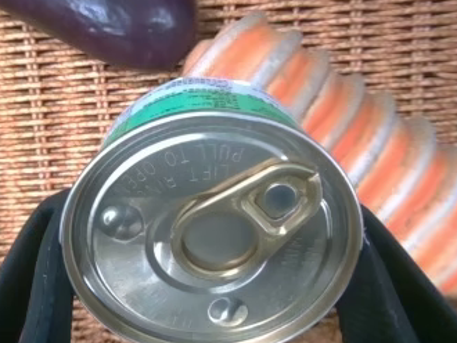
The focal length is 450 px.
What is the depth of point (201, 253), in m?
0.10
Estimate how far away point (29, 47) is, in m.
0.19
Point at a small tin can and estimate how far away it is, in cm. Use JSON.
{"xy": [212, 231], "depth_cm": 10.3}
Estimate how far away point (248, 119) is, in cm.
9.4
